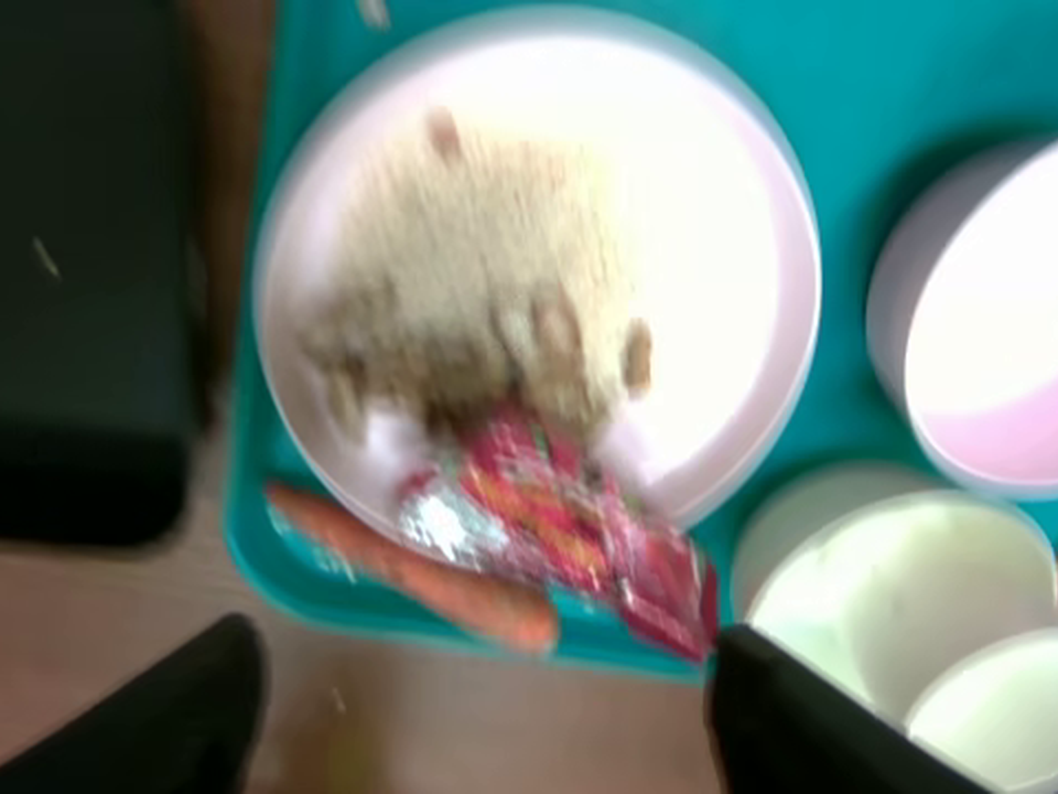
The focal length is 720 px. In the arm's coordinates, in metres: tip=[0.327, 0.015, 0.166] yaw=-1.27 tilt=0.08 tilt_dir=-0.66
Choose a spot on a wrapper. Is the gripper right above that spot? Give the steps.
Wrapper: pixel (514, 508)
Spot straight below the gripper: (454, 314)
Offset right in the picture ≈ 0.019 m
Offset up in the picture ≈ -0.056 m
Picture right, in the arm's axes = (cos(yaw), sin(yaw)) = (cos(-1.27), sin(-1.27)) = (0.296, -0.955)
Picture up, in the arm's axes = (-sin(yaw), cos(yaw)) = (0.955, 0.296)
Move = offset right × picture right + offset up × picture up = 0.019 × (0.296, -0.955) + (-0.056) × (0.955, 0.296) = (-0.048, -0.035) m
New position = tip + move = (0.327, 0.015) + (-0.048, -0.035) = (0.279, -0.020) m
Distance to move = √((-0.048)² + (-0.035)²) = 0.059 m
Lined up (within 0.02 m)? 0.059 ≥ 0.02, so no
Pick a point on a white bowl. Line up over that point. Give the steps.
White bowl: pixel (1032, 276)
Spot straight below the gripper: (454, 314)
Offset right in the picture ≈ 0.209 m
Offset up in the picture ≈ 0.009 m
Picture right, in the arm's axes = (cos(yaw), sin(yaw)) = (cos(-1.27), sin(-1.27)) = (0.296, -0.955)
Picture up, in the arm's axes = (-sin(yaw), cos(yaw)) = (0.955, 0.296)
Move = offset right × picture right + offset up × picture up = 0.209 × (0.296, -0.955) + 0.009 × (0.955, 0.296) = (0.070, -0.197) m
New position = tip + move = (0.327, 0.015) + (0.070, -0.197) = (0.397, -0.182) m
Distance to move = √(0.070² + (-0.197)²) = 0.209 m
Already lined up (within 0.02 m)? 0.209 ≥ 0.02, so no
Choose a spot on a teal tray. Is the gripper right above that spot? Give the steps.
Teal tray: pixel (900, 84)
Spot straight below the gripper: (454, 314)
Offset right in the picture ≈ 0.148 m
Offset up in the picture ≈ 0.072 m
Picture right, in the arm's axes = (cos(yaw), sin(yaw)) = (cos(-1.27), sin(-1.27)) = (0.296, -0.955)
Picture up, in the arm's axes = (-sin(yaw), cos(yaw)) = (0.955, 0.296)
Move = offset right × picture right + offset up × picture up = 0.148 × (0.296, -0.955) + 0.072 × (0.955, 0.296) = (0.113, -0.120) m
New position = tip + move = (0.327, 0.015) + (0.113, -0.120) = (0.440, -0.105) m
Distance to move = √(0.113² + (-0.120)²) = 0.165 m
Lined up (within 0.02 m)? 0.165 ≥ 0.02, so no
